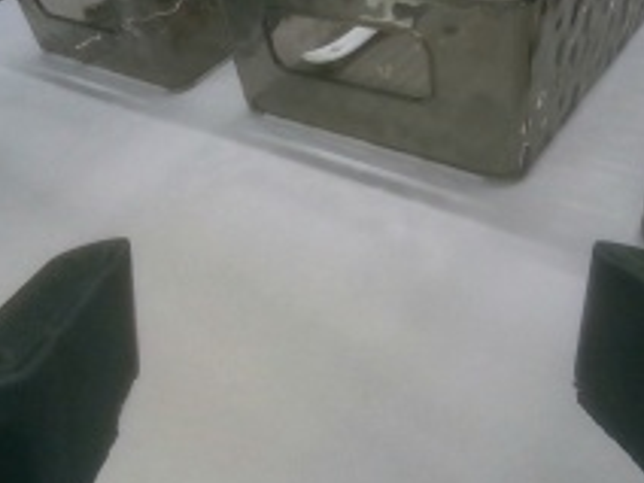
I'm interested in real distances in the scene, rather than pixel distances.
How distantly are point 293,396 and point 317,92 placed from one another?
0.146 m

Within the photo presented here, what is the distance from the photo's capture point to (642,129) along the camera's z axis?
0.277m

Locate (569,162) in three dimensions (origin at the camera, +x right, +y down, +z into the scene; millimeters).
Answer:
(100, -32, 270)

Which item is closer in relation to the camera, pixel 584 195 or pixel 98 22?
pixel 584 195

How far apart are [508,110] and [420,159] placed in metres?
0.054

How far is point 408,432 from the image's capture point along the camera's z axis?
0.197 meters

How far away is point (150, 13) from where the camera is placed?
33.7cm

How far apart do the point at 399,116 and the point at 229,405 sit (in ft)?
0.450

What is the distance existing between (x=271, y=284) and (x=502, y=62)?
11.5 cm

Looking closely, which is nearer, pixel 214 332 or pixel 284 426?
pixel 284 426

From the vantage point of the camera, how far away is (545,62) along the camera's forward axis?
242 mm

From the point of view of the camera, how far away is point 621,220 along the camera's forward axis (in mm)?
243

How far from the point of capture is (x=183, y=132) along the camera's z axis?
338mm

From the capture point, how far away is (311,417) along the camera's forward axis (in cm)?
20.6

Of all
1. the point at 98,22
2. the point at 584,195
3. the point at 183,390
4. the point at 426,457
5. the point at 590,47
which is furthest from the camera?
the point at 98,22

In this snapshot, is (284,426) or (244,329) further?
(244,329)

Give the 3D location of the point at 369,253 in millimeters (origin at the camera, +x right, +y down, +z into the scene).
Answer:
(18, 5, 253)

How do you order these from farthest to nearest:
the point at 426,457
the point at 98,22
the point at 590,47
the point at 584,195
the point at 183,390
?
the point at 98,22, the point at 590,47, the point at 584,195, the point at 183,390, the point at 426,457

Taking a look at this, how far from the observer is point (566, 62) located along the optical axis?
262mm

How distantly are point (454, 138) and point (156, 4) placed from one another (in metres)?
0.174

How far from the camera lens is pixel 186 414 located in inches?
8.44

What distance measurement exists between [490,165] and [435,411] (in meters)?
0.108

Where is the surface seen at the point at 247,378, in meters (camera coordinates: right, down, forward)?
(-0.025, 0.046, 0.221)
